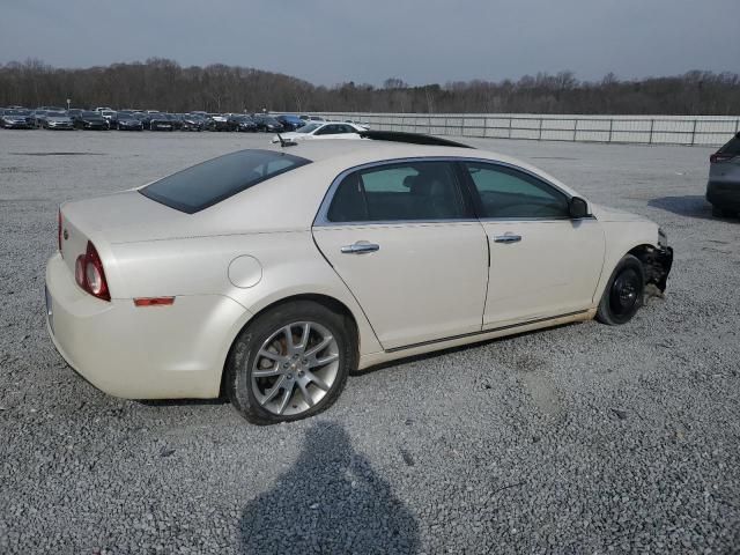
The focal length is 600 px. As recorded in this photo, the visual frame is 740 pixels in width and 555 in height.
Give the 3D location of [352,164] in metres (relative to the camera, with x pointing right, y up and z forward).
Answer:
(-0.11, 0.69, 3.65)

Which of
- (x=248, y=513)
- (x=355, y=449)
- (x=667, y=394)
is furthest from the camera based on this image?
(x=667, y=394)

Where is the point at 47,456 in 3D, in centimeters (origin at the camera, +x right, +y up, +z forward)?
(-163, -90, 302)

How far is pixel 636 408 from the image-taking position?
373 centimetres

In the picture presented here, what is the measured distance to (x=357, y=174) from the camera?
3.64 metres

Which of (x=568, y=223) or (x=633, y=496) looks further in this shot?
(x=568, y=223)

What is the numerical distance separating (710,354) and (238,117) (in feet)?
178

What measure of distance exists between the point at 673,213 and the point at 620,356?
7982 mm

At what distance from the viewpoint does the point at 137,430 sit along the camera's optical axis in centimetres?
329

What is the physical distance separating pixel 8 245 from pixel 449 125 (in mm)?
48854

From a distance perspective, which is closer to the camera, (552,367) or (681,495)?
(681,495)

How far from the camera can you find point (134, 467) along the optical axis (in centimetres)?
297

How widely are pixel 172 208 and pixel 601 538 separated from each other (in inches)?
109

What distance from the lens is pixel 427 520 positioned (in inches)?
105

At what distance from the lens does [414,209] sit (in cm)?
381

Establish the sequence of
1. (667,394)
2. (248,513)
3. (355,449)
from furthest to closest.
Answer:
(667,394), (355,449), (248,513)

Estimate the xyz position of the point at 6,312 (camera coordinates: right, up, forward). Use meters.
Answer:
(-3.00, -0.29, 4.93)

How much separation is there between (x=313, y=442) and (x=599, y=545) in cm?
149

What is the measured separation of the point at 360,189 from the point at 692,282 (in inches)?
184

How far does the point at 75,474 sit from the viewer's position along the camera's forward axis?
2889 millimetres

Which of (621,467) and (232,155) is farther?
(232,155)

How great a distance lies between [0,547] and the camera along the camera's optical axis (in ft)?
7.88

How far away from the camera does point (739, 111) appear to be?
71875 mm
